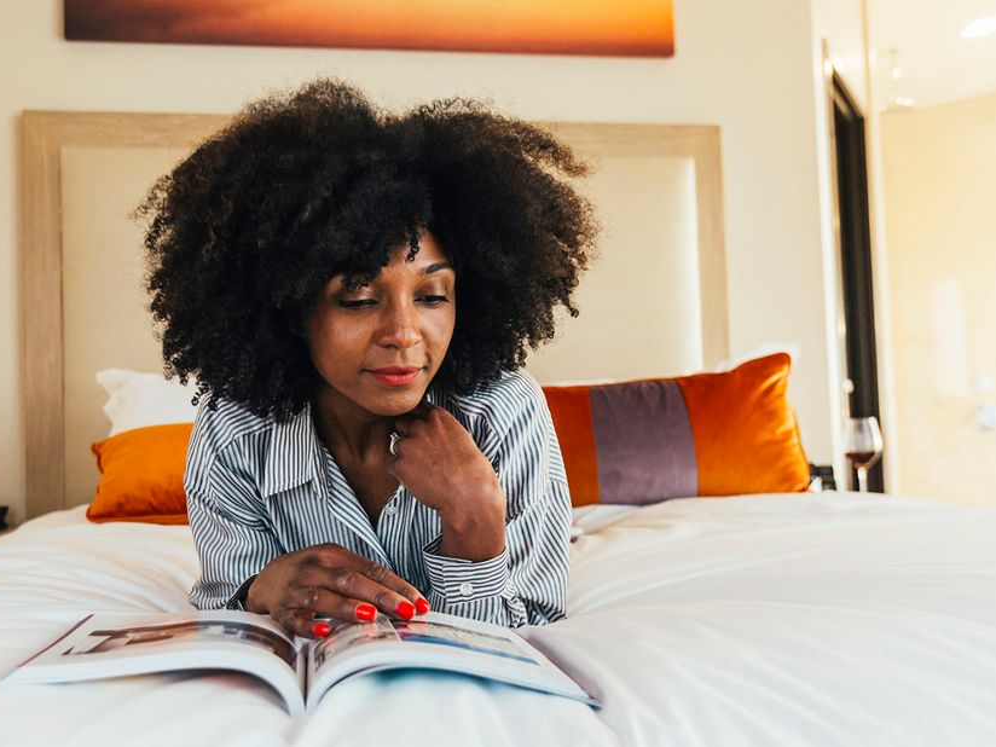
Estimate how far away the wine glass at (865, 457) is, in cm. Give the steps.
Edges: (863, 417), (863, 491)
Real size ≈ 19.8 cm
Apparent size = 491 − 417 = 74 px
Focal length ≈ 980 px
Depth = focal length × real size / apparent size = 980 × 19.8 / 74 = 262.2 cm
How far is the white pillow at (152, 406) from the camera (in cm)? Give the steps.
Edges: (102, 407), (197, 407)
Real size ≈ 25.8 cm
Apparent size = 197 − 102 = 95 px
Depth = focal length × real size / apparent size = 980 × 25.8 / 95 = 266.1 cm
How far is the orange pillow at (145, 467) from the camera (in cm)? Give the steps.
Edges: (85, 512), (186, 512)
Real size ≈ 23.5 cm
Apparent size = 186 − 85 = 101 px
Depth = focal length × real size / apparent size = 980 × 23.5 / 101 = 228.0 cm
